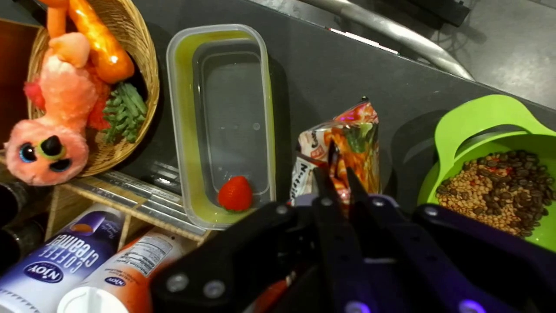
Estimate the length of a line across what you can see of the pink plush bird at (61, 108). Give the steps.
Actual size ≈ 16.3 cm
Edge pixels: (33, 184), (87, 40)
Size in the image = √((87 − 33)² + (184 − 40)²) = 154 px
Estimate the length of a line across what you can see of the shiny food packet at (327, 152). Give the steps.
Actual size ≈ 4.7 cm
Edge pixels: (297, 154), (378, 151)
Size in the image = √((378 − 297)² + (154 − 151)²) = 81 px
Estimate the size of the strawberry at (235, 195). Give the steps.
Actual size ≈ 4.5 cm
Edge pixels: (235, 176), (235, 211)
Size in the image = 211 − 176 = 35 px
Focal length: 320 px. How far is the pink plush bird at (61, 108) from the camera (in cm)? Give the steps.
Distance from the camera = focal length × actual size ÷ size in the image = 320 × 16.3 ÷ 154 = 33.9 cm
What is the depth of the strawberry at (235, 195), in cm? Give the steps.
Distance from the camera = focal length × actual size ÷ size in the image = 320 × 4.5 ÷ 35 = 41.1 cm
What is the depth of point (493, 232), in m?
0.108
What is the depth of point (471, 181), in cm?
39.2
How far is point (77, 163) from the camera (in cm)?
36.6
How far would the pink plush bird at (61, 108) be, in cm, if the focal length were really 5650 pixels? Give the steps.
Distance from the camera = focal length × actual size ÷ size in the image = 5650 × 16.3 ÷ 154 = 598.0 cm
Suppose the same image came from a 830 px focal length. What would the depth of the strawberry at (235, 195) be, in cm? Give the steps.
Distance from the camera = focal length × actual size ÷ size in the image = 830 × 4.5 ÷ 35 = 106.7 cm
